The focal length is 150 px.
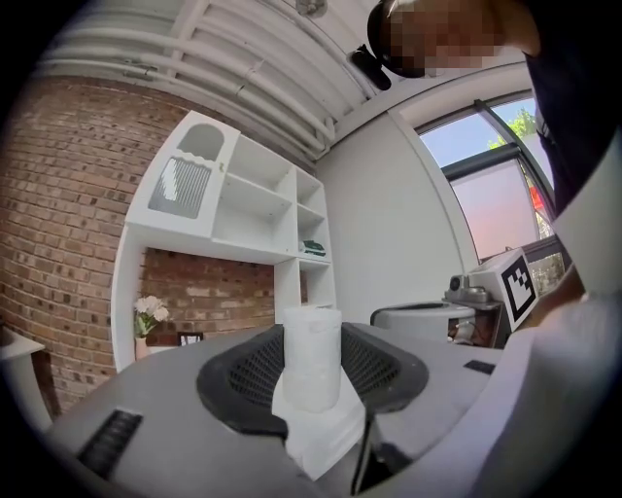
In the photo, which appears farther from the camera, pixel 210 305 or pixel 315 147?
pixel 315 147

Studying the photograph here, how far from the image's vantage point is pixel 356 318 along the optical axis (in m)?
1.070

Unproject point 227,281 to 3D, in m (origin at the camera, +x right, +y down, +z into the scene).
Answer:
(-0.492, 0.190, 0.760)

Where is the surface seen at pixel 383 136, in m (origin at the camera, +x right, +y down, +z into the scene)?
(0.704, -1.136, 1.196)

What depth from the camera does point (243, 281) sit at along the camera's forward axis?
829 mm

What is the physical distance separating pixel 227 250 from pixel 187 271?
0.965 feet

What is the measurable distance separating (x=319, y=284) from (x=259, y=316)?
0.439 meters

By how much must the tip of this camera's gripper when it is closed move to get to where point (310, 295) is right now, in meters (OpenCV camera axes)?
(-0.032, 0.280, 0.905)

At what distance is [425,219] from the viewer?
2.857ft

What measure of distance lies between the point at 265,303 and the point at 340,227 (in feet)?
3.026

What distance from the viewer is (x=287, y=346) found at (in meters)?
0.096

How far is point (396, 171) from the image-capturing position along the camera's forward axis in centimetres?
107.0

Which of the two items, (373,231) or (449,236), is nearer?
(449,236)

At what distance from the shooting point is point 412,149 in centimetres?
98.0

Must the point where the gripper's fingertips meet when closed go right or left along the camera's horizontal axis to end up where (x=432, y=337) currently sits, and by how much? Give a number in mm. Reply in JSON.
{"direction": "right", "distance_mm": 101}

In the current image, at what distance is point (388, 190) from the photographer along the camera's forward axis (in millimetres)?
1095

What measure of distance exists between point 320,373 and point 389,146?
1.655 metres

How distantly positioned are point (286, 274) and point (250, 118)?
4.925 ft

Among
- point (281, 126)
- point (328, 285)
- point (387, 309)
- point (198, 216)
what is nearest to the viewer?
point (387, 309)

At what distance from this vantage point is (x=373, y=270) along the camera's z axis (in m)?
1.065

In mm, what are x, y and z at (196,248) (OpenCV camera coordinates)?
(-514, 0, 546)

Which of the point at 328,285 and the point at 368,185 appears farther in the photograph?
the point at 368,185

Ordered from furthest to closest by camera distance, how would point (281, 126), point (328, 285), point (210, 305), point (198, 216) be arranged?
1. point (281, 126)
2. point (328, 285)
3. point (210, 305)
4. point (198, 216)

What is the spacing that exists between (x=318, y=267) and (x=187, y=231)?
77.1 centimetres

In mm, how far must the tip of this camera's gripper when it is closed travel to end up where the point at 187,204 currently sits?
613

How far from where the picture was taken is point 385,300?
957 millimetres

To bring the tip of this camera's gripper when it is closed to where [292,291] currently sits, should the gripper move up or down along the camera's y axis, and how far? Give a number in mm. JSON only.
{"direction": "down", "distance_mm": 171}
